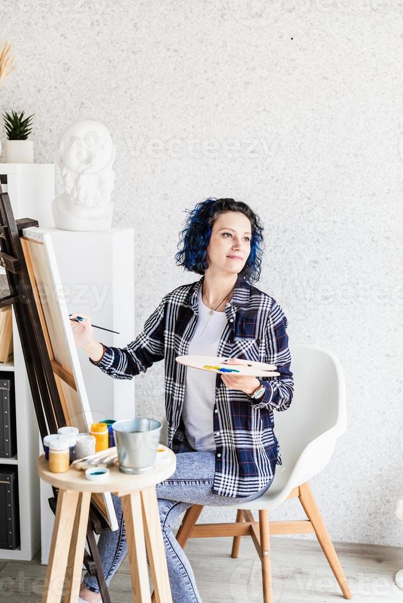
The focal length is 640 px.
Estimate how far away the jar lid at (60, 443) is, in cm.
141.3
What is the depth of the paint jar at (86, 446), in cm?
147.5
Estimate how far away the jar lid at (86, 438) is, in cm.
149.3
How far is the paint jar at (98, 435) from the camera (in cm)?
153.7
